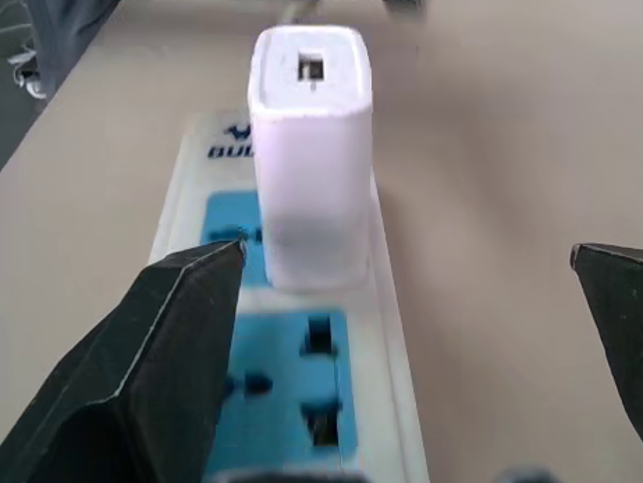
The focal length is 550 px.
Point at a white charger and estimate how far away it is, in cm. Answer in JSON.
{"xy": [311, 70], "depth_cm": 12.2}
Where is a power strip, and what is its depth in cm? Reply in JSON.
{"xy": [320, 397], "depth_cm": 11.5}
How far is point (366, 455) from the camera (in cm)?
10.9
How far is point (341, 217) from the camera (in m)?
0.124
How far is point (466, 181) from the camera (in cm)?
21.2
